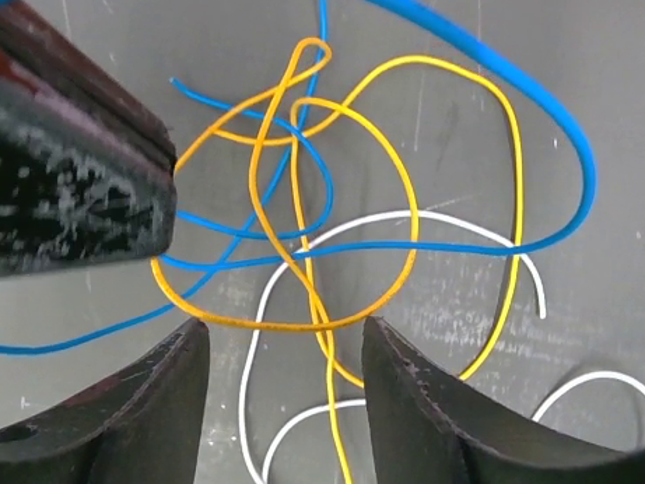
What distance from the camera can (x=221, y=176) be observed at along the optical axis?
20.2cm

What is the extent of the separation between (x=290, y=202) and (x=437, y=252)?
2.21 inches

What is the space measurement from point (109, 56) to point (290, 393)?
14.3 cm

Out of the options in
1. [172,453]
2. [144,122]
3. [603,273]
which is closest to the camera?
[144,122]

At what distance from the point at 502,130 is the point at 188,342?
0.14m

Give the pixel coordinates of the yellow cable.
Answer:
[270,325]

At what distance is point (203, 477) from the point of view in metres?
0.20

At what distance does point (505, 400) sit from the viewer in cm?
19.8

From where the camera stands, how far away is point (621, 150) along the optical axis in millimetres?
198

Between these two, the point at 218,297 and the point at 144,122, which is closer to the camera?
the point at 144,122

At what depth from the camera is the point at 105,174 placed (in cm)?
5.5

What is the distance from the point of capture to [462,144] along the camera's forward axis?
0.655 feet

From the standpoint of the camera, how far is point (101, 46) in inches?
8.01

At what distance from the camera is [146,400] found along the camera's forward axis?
86 mm

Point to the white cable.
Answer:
[402,214]

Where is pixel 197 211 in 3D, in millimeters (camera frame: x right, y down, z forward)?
(-46, -11, 202)

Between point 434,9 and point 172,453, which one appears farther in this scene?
point 434,9

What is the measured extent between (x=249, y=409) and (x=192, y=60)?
0.13m

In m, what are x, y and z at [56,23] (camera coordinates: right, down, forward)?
(-0.101, -0.083, 0.204)
